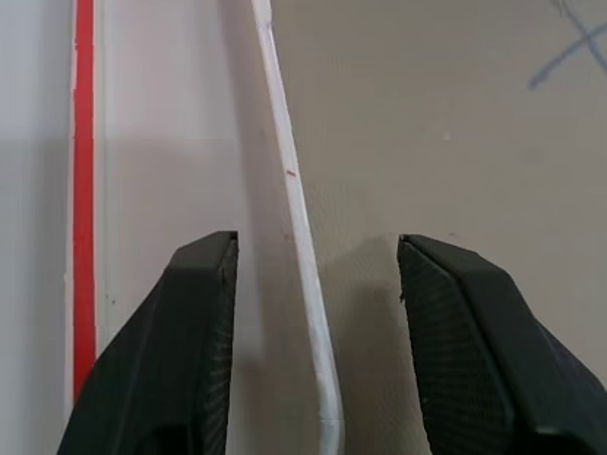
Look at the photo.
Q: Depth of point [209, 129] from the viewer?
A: 12.6 cm
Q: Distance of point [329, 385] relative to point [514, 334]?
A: 2.8 cm
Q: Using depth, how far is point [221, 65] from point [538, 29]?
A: 7.5 cm
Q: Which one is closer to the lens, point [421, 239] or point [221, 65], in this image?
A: Point [421, 239]
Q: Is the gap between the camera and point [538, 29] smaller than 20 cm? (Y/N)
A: Y
